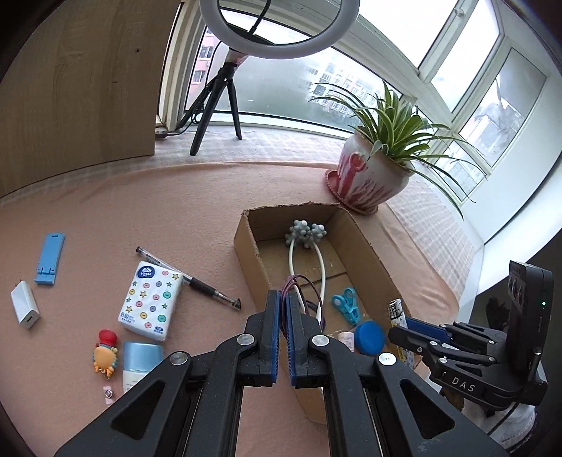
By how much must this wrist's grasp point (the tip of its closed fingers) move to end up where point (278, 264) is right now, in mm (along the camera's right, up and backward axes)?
(-5, 1, -162)

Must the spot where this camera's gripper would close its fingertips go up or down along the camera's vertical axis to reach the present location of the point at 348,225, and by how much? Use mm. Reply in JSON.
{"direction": "up", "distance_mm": 56}

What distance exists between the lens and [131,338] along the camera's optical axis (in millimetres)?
170

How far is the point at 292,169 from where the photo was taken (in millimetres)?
464

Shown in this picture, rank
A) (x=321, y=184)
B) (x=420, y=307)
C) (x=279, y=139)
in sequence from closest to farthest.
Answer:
(x=420, y=307) → (x=321, y=184) → (x=279, y=139)

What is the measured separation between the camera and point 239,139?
0.48 meters

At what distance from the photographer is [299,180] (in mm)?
449

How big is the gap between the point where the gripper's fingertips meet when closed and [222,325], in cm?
12.8

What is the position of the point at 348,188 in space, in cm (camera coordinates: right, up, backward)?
(14.0, 10.6, -42.9)

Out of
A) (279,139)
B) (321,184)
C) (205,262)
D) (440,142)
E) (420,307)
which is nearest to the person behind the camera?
(205,262)

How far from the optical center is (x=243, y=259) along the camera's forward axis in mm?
261

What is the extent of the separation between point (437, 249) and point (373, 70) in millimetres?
648

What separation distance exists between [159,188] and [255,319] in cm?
30.2

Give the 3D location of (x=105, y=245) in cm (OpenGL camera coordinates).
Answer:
(-22.8, -0.8, -21.3)

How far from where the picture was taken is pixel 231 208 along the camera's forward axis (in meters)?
0.33

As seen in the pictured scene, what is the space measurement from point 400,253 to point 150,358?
48.5 centimetres

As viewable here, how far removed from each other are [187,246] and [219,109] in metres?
0.42

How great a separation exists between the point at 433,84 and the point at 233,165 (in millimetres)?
1007

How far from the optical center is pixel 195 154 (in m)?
0.38

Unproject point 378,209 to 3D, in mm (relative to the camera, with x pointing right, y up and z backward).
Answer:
(247, 76, -508)

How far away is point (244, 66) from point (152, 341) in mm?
587

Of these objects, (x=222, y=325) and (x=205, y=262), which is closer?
(x=222, y=325)

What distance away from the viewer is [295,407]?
0.19 m

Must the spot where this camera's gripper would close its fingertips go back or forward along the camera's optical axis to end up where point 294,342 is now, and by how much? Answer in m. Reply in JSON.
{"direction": "back", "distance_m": 0.057}

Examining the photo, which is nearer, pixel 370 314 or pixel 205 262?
pixel 205 262

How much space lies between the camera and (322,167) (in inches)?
20.79

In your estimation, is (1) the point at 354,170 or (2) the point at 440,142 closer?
(1) the point at 354,170
